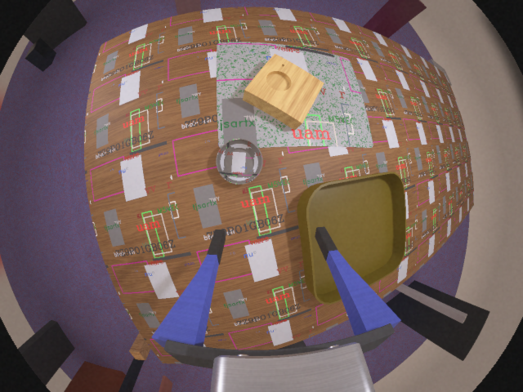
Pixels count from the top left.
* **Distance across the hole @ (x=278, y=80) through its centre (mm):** 51
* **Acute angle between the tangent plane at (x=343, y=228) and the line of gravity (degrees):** 90
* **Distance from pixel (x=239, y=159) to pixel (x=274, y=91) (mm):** 148
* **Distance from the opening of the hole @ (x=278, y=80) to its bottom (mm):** 10
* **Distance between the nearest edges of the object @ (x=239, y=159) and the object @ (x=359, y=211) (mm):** 96
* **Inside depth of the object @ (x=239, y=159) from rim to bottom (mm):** 20
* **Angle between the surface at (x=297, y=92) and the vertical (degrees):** 90
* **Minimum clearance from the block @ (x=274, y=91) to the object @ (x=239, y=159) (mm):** 77
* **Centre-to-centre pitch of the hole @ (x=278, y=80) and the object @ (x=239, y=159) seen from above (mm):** 178
